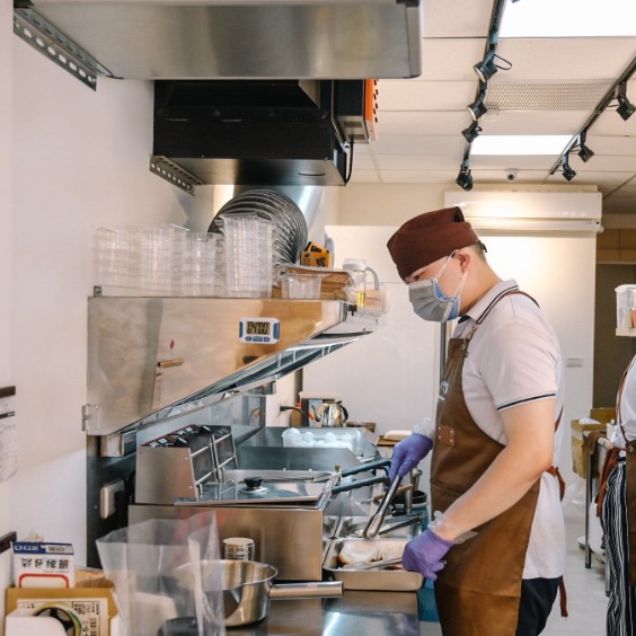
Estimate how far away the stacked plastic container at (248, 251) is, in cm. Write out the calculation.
Opposite edges: (248, 214), (248, 297)
True span: about 22.0 cm
Span in the image = 297 - 214 = 83 px
Focal length: about 840 px
Distance from the camera = focal length * true span / span in the image = 840 * 22.0 / 83 = 222.7 cm
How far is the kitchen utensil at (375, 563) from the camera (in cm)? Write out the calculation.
Opposite edges: (342, 569), (402, 561)
True span: about 16.5 cm
Span in the image = sqrt((402 - 342)^2 + (569 - 561)^2) = 61 px
Distance from the camera = focal length * true span / span in the image = 840 * 16.5 / 61 = 227.2 cm
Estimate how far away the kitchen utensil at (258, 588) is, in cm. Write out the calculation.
Opposite edges: (205, 591), (342, 591)
True span: about 33.8 cm
Span in the image = 342 - 205 = 137 px
Distance from the camera = focal length * true span / span in the image = 840 * 33.8 / 137 = 207.2 cm
